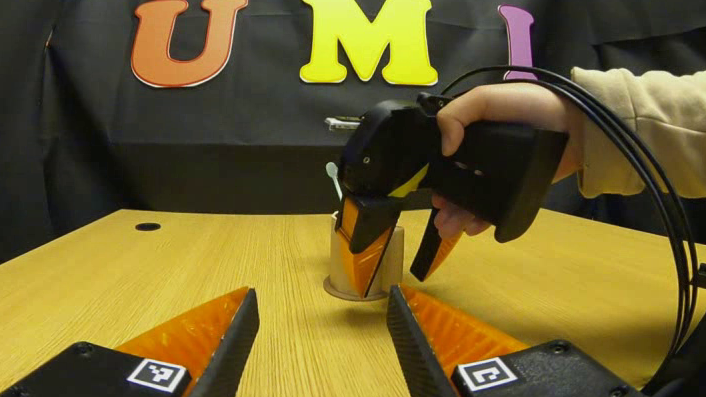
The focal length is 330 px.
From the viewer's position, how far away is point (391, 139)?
0.210 meters

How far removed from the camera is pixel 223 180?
63.9 centimetres

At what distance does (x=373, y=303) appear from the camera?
325mm

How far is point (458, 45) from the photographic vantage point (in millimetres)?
711

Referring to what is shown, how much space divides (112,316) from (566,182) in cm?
101.7

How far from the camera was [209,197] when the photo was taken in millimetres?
641

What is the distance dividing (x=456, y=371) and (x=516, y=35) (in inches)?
37.36

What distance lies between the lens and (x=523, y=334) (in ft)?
0.804

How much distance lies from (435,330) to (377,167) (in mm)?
134

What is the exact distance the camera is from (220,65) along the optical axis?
0.595 meters

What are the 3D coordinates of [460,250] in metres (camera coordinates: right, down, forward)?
(0.171, 0.096, 0.485)

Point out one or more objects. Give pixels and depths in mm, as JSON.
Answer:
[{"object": "coaster", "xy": [341, 289], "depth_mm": 341}]

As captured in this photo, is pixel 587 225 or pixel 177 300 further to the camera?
pixel 587 225

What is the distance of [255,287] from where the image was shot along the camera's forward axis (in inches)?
13.42

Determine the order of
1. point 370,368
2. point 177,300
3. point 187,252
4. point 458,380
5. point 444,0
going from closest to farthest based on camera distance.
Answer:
point 458,380
point 370,368
point 177,300
point 187,252
point 444,0

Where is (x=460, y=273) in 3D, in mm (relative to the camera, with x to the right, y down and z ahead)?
(143, 115, 400)

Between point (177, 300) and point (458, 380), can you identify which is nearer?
point (458, 380)

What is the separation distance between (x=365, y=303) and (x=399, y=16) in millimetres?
733
